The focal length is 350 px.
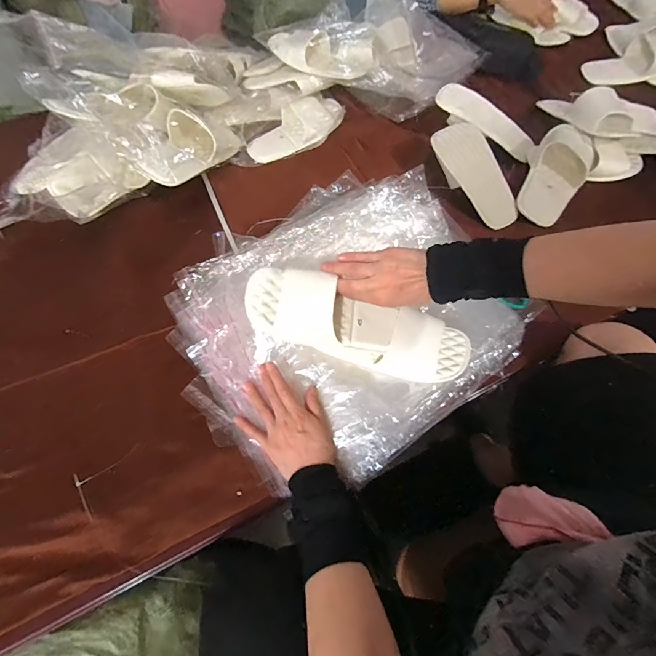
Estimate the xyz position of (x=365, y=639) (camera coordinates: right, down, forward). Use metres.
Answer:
(0.032, 0.263, 0.293)

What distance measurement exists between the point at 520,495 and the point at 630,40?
1.18m

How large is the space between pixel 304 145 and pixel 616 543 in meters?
0.78

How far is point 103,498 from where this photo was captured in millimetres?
452

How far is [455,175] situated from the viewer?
2.177ft

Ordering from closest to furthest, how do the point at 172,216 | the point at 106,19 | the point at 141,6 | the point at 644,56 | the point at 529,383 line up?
the point at 529,383 < the point at 172,216 < the point at 644,56 < the point at 106,19 < the point at 141,6

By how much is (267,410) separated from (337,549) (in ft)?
0.62

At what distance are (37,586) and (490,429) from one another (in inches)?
32.29

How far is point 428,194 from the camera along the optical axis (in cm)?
60.4

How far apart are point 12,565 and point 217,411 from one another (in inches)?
10.94

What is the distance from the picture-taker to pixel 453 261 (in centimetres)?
41.7

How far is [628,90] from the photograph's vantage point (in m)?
0.85

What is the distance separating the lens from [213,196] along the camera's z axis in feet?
2.29

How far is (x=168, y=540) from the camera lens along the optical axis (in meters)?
0.44

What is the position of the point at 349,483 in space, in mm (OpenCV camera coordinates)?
(27, 200, 447)

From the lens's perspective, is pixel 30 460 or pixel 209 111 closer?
pixel 30 460

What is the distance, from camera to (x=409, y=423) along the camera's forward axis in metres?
0.48

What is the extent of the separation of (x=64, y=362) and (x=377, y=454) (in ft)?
1.68

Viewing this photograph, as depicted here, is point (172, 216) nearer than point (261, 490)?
No

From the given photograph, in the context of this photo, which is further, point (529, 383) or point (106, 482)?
point (529, 383)

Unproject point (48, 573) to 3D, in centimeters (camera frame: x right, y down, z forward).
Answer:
(-33.3, 29.2, 41.4)

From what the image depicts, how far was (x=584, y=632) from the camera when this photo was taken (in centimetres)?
23.9

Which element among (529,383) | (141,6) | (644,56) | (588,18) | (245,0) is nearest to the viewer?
(529,383)
